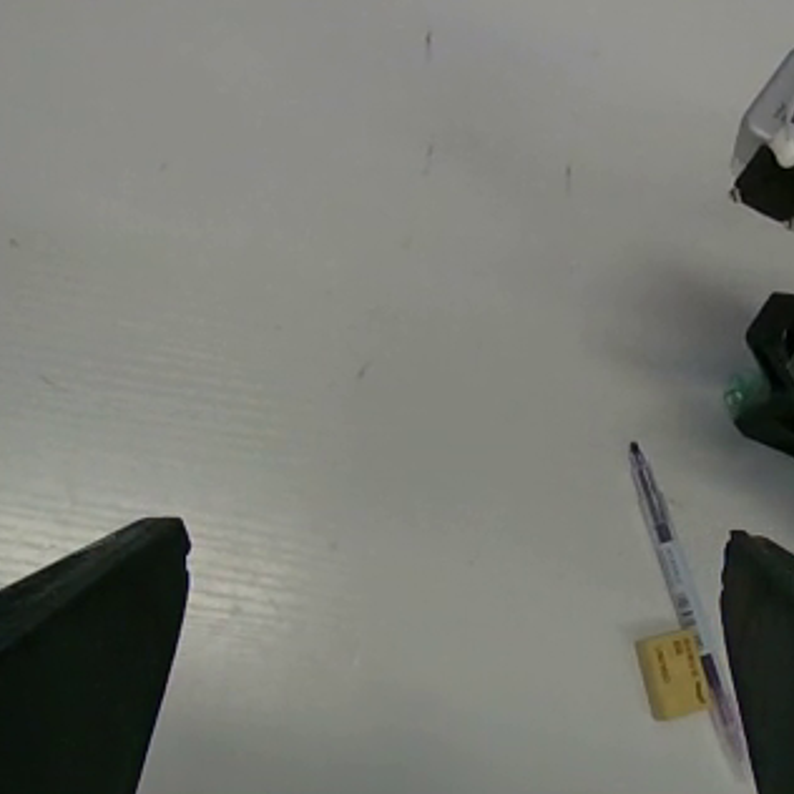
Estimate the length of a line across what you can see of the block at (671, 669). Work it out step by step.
True span ≈ 3.3 cm
Endpoints: (662, 634), (683, 717)
Span in the image = √((683 - 662)² + (717 - 634)²) = 86 px
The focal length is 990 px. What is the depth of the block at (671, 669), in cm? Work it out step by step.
Distance from the camera = focal length · true span / span in the image = 990 · 3.3 / 86 = 38.0 cm
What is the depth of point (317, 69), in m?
0.420
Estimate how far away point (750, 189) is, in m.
0.297
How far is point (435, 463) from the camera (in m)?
0.395
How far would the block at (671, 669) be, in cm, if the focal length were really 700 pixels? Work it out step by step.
Distance from the camera = focal length · true span / span in the image = 700 · 3.3 / 86 = 26.9 cm
